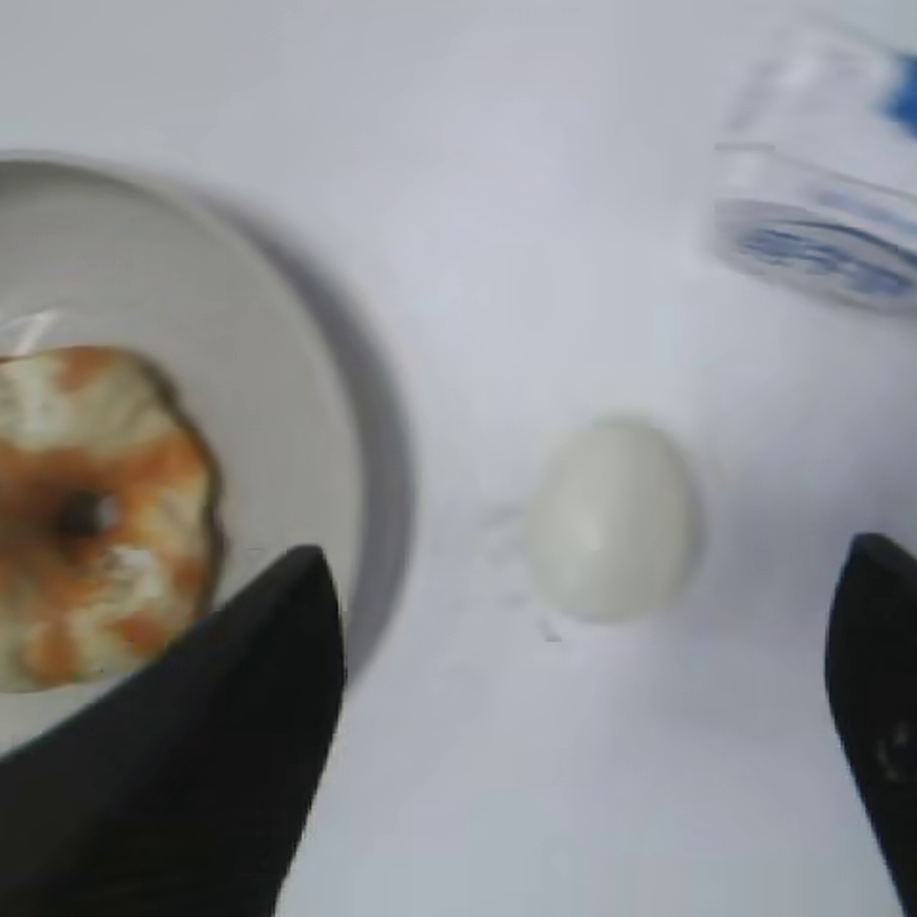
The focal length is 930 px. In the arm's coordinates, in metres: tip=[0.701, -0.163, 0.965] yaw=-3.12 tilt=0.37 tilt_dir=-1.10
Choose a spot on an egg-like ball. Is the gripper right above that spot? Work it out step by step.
Egg-like ball: at (616, 518)
Going straight down, the gripper lands at: (673, 447)
Error right in the picture ≈ -0.018 m
Error up in the picture ≈ -0.024 m
Picture right, in the arm's axes = (cos(yaw), sin(yaw)) = (cos(-3.12), sin(-3.12)) = (-1.000, -0.022)
Picture up, in the arm's axes = (-sin(yaw), cos(yaw)) = (0.022, -1.000)
Move = error right · picture right + error up · picture up = -0.018 · (-1.000, -0.022) + (-0.024) · (0.022, -1.000) = (0.017, 0.024) m
Target = tip + move = (0.701, -0.163) + (0.017, 0.024) = (0.718, -0.139) m
Length of the move = √(0.017² + 0.024²) = 0.029 m
Lined up (within 0.02 m)? 0.029 ≥ 0.02, so no
